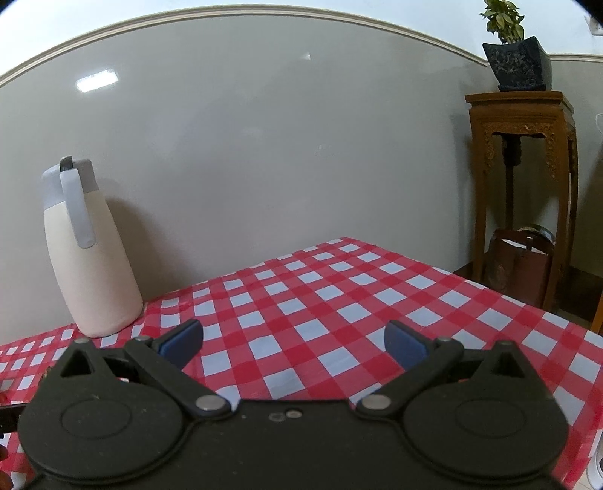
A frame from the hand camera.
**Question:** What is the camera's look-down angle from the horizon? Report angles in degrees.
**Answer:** 18

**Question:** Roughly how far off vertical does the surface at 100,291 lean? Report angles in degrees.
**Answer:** 1

